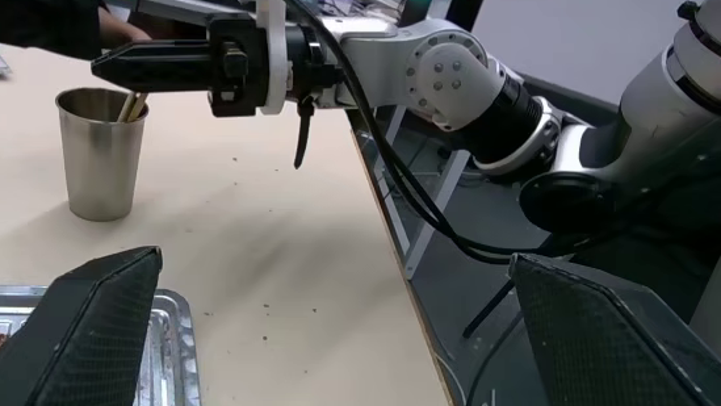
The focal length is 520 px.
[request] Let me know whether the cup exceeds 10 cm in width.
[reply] nope
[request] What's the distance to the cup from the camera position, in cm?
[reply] 35.4 cm
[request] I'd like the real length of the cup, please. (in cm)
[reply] 10.2 cm
